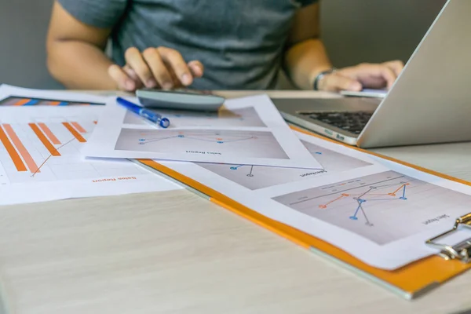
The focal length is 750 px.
Question: How far away from the viewer does the laptop keyboard sit?
Answer: 87.6 cm

Question: is the calculator further away than 44 cm from cam
Write 1 for yes and 0 for no.
Answer: 1

Question: Camera-to-blue pen range?
Answer: 82.9 cm

Question: What's the camera depth reading for the graph document @ (202,135)?
Answer: 78.3 cm

Question: How far is the surface at (386,79) from where the picture was taken?
Answer: 109.8 cm

Question: By how much does the camera's distance to the surface at (334,138) exceed its distance to the surface at (220,185)?
Answer: 15.1 cm

Question: Need depth of the surface at (187,230) from the camera.
Answer: 59.3 cm

